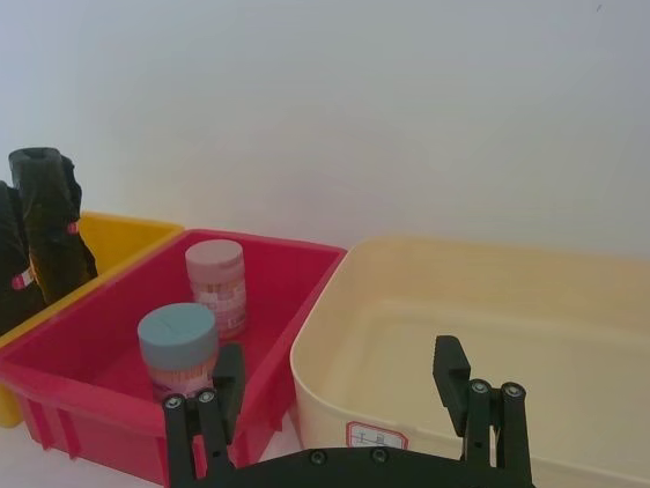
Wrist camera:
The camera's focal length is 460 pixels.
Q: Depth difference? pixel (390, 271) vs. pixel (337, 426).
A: 21.8 cm.
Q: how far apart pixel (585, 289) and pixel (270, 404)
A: 31.1 cm.
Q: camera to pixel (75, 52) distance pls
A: 55.3 cm.
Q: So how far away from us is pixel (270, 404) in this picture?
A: 29.3 cm.
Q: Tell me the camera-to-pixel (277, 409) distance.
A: 30.8 cm.
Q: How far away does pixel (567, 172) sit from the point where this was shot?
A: 43.2 cm.
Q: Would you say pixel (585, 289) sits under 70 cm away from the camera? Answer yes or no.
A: Yes.
